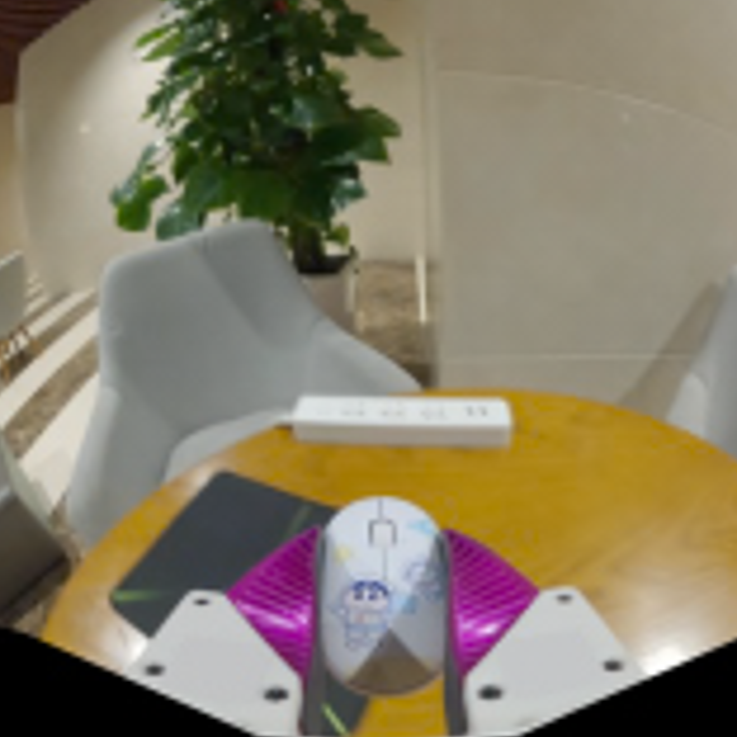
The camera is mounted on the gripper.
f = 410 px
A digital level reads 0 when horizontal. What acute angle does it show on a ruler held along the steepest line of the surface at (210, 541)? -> 0°
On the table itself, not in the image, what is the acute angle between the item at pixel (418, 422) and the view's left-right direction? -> 7°
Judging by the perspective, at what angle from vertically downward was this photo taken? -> 57°
